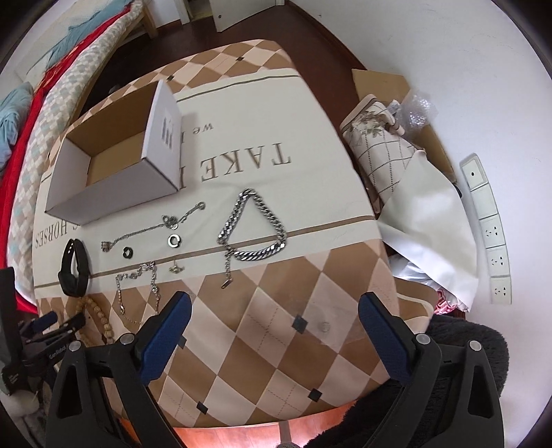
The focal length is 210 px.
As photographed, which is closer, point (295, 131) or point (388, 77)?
point (295, 131)

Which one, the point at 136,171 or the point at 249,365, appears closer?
the point at 136,171

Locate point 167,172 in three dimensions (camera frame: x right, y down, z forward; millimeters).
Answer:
(-103, -59, 180)

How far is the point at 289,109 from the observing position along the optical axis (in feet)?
0.750

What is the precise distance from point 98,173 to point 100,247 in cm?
11.3

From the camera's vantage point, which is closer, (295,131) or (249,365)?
(249,365)

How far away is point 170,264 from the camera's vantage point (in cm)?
19.4

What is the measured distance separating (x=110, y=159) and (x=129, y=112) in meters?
0.078

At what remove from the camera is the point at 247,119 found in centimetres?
22.6

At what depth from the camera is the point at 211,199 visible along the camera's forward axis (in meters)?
0.206

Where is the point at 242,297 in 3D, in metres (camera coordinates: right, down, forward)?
(-0.030, 0.058, 0.187)

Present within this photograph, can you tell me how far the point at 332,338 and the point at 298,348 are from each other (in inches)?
1.29

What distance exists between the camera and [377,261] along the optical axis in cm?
19.0

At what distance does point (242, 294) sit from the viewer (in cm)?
18.8

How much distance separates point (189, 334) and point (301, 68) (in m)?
1.137

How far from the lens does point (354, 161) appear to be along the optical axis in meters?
0.605

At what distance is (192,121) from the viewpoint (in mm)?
229

